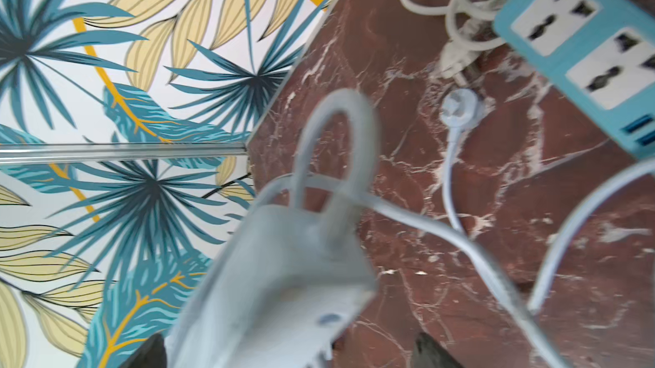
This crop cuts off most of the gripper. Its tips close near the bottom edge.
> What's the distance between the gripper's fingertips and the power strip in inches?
9.9 in.
